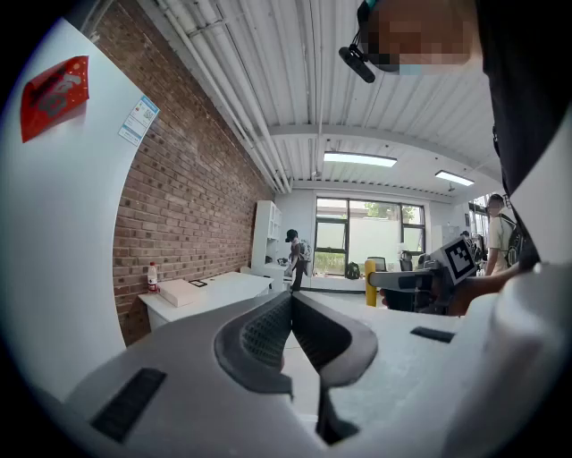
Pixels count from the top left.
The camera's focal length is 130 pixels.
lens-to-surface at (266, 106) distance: 1.48 m
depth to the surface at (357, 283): 3.28 m
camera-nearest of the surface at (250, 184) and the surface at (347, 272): The surface at (250, 184)
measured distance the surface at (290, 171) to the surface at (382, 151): 2.12 m
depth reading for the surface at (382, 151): 2.10 m
